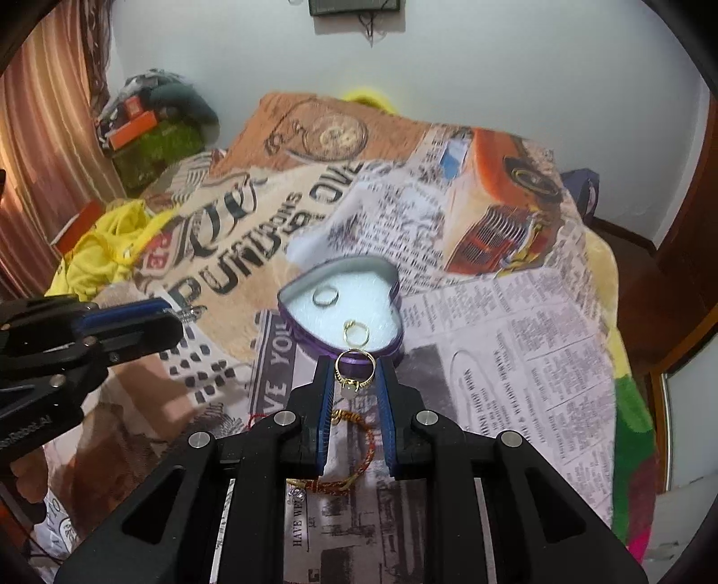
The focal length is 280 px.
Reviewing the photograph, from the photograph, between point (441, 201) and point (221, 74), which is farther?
point (221, 74)

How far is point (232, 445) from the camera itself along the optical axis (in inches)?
2.71

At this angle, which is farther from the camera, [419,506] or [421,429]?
[419,506]

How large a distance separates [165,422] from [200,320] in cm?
9.2

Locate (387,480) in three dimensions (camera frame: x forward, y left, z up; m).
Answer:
(0.139, -0.022, -0.109)

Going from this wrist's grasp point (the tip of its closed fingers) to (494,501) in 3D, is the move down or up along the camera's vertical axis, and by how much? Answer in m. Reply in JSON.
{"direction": "down", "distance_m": 0.019}

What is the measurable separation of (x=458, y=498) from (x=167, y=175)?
50.53 inches

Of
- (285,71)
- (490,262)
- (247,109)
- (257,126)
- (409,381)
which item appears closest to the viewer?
(409,381)

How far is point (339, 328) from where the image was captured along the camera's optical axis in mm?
205

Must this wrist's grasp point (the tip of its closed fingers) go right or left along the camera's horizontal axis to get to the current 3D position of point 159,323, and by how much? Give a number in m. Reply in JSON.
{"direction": "left", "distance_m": 0.089}

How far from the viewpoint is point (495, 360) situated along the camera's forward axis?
19.1 cm

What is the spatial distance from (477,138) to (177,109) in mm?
1518

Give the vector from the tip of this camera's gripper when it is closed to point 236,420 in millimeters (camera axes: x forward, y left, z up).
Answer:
(32, 77, -46)

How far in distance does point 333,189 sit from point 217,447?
31.4cm

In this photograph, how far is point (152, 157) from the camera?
1066 mm

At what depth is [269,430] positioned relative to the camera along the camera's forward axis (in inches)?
2.82

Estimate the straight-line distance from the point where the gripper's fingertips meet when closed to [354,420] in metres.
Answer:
0.059

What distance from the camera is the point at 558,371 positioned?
0.173 metres

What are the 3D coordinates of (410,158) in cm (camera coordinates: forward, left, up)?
(49.5, -11.9, 27.5)

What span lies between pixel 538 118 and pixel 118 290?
62.90 inches

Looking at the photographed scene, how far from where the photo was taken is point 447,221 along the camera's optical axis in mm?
286

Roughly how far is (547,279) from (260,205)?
355mm

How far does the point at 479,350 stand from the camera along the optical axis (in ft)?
0.654

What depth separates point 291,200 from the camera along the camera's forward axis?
1.088 ft

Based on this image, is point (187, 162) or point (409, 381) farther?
point (187, 162)

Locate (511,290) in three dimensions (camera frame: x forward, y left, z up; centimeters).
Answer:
(23.4, -15.4, 0.6)

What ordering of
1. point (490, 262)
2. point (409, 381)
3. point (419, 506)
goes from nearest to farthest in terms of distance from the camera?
1. point (419, 506)
2. point (409, 381)
3. point (490, 262)
